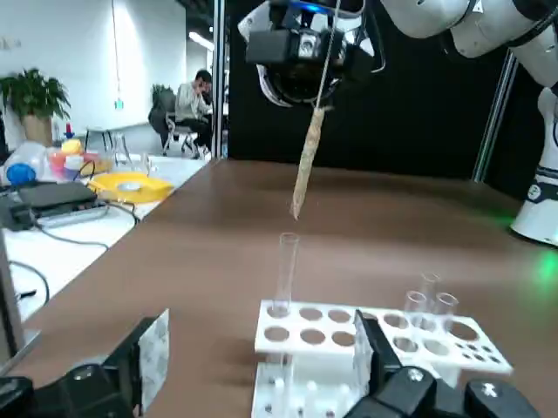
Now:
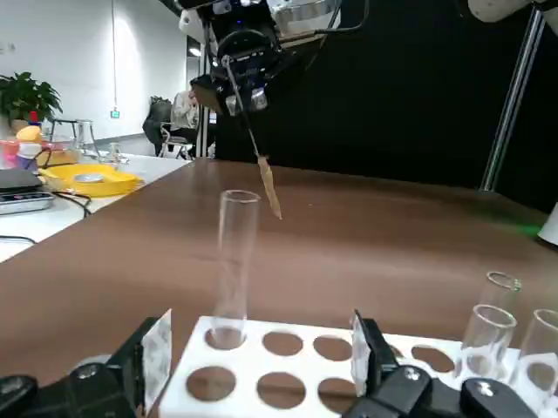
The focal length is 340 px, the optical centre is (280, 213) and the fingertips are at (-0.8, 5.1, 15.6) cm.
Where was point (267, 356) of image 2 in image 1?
[303, 320]
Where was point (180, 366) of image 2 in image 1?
[257, 327]
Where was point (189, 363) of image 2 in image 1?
[262, 325]
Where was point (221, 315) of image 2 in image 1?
[277, 299]
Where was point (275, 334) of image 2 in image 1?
[305, 309]
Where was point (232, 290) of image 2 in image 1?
[284, 285]
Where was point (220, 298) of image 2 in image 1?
[277, 289]
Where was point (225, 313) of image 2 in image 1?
[280, 297]
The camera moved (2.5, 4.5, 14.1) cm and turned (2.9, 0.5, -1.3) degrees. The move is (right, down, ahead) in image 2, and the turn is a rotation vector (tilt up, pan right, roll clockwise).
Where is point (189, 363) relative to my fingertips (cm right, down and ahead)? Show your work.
Same point in image 1: (262, 325)
Lens distortion: small
Without the rotation = (262, 325) rotated by (-2.9, -0.5, 1.3) degrees = (256, 344)
Shift in x = 256 - 189 = 67 px
Pixels from centre = 256 - 280 = -24 px
Depth = (focal length * move right - pixels from centre * move ahead) / shift = (340 * 2.5 - (-24) * 14.1) / 67 = (850 - (-338.4)) / 67 = 1188.4 / 67 = 17.7 cm
Right of the camera = (x - centre x) * depth / focal length = (189 - 280) * 17.7 / 340 = -4.7 cm
Down from the camera = (y - centre y) * depth / focal length = (363 - 213) * 17.7 / 340 = 7.8 cm
Offset = (right, down, depth) - fingertips = (-4.7, 7.8, 17.7) - (-0.8, 5.1, 15.6) = (-3.9, 2.7, 2.1) cm
Would the fingertips close on that exact spot? no
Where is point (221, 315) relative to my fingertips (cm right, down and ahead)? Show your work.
Same point in image 1: (277, 299)
Lens distortion: small
Without the rotation = (277, 299) rotated by (-2.9, -0.5, 1.3) degrees = (272, 317)
Shift in x = 272 - 221 = 51 px
Pixels from centre = 272 - 280 = -8 px
Depth = (focal length * move right - pixels from centre * move ahead) / shift = (340 * 2.5 - (-8) * 14.1) / 51 = (850 - (-112.8)) / 51 = 962.8 / 51 = 18.9 cm
Right of the camera = (x - centre x) * depth / focal length = (221 - 280) * 18.9 / 340 = -3.3 cm
Down from the camera = (y - centre y) * depth / focal length = (315 - 213) * 18.9 / 340 = 5.7 cm
Offset = (right, down, depth) - fingertips = (-3.3, 5.7, 18.9) - (-0.8, 5.1, 15.6) = (-2.5, 0.6, 3.3) cm
Would the fingertips close on that exact spot? no
